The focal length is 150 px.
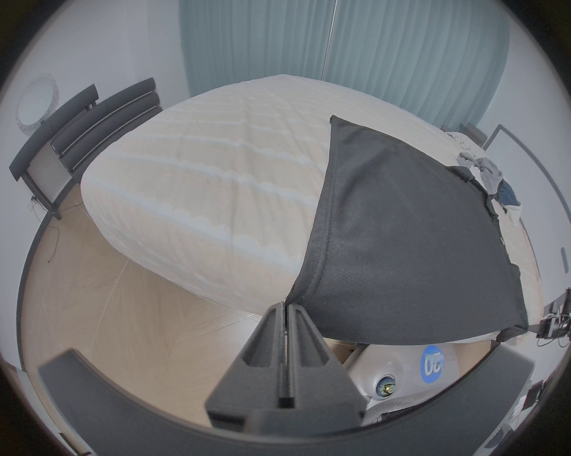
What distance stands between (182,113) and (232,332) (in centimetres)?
68.9

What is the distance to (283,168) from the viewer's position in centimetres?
20.6

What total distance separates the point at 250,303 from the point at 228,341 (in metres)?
0.399

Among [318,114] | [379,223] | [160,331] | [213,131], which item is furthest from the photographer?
[160,331]

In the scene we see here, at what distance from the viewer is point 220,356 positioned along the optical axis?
1.280 feet

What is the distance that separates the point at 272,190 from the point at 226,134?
0.174m

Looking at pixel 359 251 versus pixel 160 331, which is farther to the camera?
pixel 160 331

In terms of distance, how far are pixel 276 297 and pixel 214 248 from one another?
3.15 inches

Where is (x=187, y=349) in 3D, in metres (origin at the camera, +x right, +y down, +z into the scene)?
(-0.328, 0.409, 0.381)

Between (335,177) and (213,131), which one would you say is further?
(213,131)

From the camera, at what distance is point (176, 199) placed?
16.1cm

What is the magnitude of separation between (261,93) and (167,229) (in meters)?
0.584

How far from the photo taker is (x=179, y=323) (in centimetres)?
42.2

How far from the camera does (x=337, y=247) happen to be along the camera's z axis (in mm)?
122

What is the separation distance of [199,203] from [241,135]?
16.6cm

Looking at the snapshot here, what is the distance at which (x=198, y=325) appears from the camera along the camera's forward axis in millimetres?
431

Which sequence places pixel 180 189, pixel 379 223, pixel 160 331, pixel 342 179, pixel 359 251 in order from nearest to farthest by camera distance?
pixel 359 251
pixel 379 223
pixel 180 189
pixel 342 179
pixel 160 331

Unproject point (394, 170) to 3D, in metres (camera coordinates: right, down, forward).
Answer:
(0.189, -0.099, 0.222)

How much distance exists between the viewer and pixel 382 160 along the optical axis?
0.234m

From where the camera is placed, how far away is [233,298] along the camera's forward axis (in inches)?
7.18

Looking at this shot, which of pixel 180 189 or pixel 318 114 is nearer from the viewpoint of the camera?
pixel 180 189

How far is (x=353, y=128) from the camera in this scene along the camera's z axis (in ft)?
0.959

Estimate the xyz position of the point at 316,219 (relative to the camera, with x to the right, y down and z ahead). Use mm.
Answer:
(33, -9, 160)
